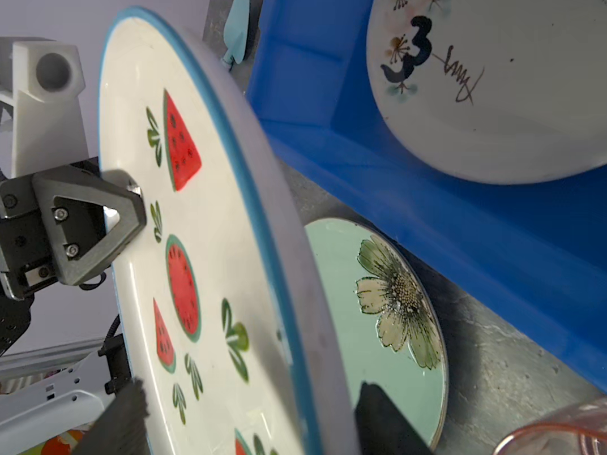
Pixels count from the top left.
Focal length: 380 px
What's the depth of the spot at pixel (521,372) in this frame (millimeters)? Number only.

269

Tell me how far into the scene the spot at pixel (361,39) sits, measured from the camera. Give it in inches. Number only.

13.1

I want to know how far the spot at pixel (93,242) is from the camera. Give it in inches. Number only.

8.7

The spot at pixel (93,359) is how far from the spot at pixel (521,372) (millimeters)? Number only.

445

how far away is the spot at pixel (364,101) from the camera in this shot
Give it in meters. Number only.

0.337

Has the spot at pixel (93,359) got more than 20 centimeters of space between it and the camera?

Yes

